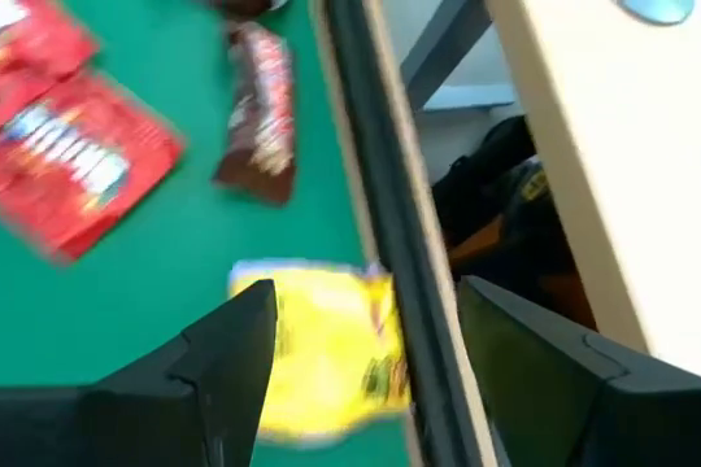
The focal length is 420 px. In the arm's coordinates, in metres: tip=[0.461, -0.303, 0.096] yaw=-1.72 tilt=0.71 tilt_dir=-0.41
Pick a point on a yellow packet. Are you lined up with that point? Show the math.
Yellow packet: at (319, 350)
Going straight down, the gripper lands at: (310, 330)
Error right in the picture ≈ 0.004 m
Error up in the picture ≈ -0.008 m
Picture right, in the arm's axes = (cos(yaw), sin(yaw)) = (cos(-1.72), sin(-1.72)) = (-0.149, -0.989)
Picture up, in the arm's axes = (-sin(yaw), cos(yaw)) = (0.989, -0.149)
Move = error right * picture right + error up * picture up = 0.004 * (-0.149, -0.989) + (-0.008) * (0.989, -0.149) = (-0.009, -0.003) m
Goal = tip + move = (0.461, -0.303) + (-0.009, -0.003) = (0.452, -0.306) m
Distance to move = sqrt((-0.009)^2 + (-0.003)^2) = 0.009 m
Lined up (within 0.02 m)? 0.009 < 0.02, so yes
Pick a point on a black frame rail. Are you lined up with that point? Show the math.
Black frame rail: at (384, 221)
Going straight down, the gripper lands at: (310, 330)
Error right in the picture ≈ 0.037 m
Error up in the picture ≈ 0.054 m
Picture right, in the arm's axes = (cos(yaw), sin(yaw)) = (cos(-1.72), sin(-1.72)) = (-0.149, -0.989)
Picture up, in the arm's axes = (-sin(yaw), cos(yaw)) = (0.989, -0.149)
Move = error right * picture right + error up * picture up = 0.037 * (-0.149, -0.989) + 0.054 * (0.989, -0.149) = (0.048, -0.045) m
Goal = tip + move = (0.461, -0.303) + (0.048, -0.045) = (0.509, -0.348) m
Distance to move = sqrt(0.048^2 + (-0.045)^2) = 0.066 m
Lined up (within 0.02 m)? 0.066 >= 0.02, so no
